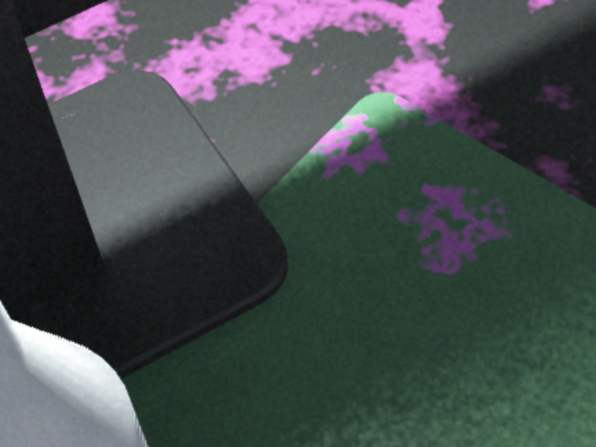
<question>Tell me how far it is between the bottle @ (11, 439) and the spot at pixel (312, 58). I need it in cm.</question>
<answer>41.4 centimetres</answer>
<question>the spot at pixel (358, 88) vs the bottle @ (11, 439), which is further away</question>
<answer>The spot at pixel (358, 88)</answer>
<question>What's the depth of the spot at pixel (273, 102) in this frame (cm)?</question>
<answer>73.4 centimetres</answer>
